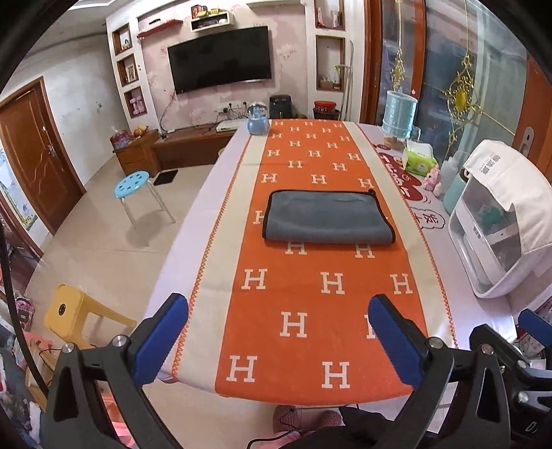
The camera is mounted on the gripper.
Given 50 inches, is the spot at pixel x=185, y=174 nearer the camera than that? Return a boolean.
false
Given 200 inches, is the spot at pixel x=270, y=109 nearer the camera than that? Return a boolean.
true
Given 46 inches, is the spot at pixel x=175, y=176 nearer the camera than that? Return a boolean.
false
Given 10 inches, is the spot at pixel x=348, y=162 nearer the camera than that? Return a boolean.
false
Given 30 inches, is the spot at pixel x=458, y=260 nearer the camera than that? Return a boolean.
true
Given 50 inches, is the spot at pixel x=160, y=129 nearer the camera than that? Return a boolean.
false
